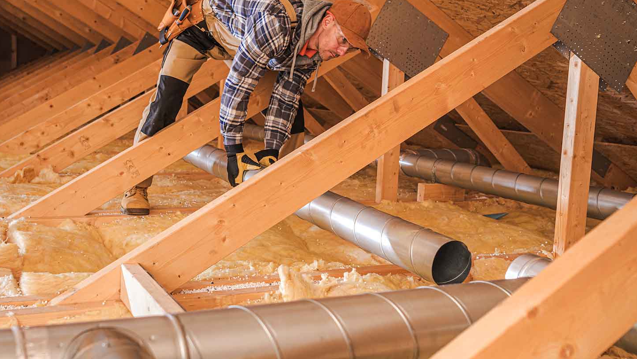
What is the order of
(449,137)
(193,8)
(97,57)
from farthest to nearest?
(97,57) → (449,137) → (193,8)

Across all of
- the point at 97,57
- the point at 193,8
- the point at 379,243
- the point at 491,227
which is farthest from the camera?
the point at 97,57

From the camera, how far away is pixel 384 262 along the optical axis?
8.01 feet

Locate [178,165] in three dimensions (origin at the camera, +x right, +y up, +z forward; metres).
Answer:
(-1.17, 0.12, 4.70)

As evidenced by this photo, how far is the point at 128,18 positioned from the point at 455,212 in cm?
434

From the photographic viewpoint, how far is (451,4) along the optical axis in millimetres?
2864

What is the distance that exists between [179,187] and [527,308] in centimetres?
315

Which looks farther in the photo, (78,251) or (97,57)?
(97,57)

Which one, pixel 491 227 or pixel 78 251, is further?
pixel 491 227

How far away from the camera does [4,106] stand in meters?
6.13

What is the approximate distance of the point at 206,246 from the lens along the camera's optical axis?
5.49 feet

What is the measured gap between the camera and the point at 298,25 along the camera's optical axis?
223cm

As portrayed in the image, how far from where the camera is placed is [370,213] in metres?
2.33

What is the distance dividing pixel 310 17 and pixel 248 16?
276 mm

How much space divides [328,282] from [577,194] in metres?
1.20

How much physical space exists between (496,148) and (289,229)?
68.0 inches

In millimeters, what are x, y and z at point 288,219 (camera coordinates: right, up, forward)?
(-168, -222, 3115)

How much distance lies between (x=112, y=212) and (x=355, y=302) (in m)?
1.95

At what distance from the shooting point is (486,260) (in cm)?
213

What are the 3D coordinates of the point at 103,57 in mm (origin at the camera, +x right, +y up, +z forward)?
(-2687, 1525, 7031)

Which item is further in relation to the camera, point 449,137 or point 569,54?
point 449,137

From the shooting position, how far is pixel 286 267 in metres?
1.67

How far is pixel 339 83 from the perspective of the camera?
4.67 m
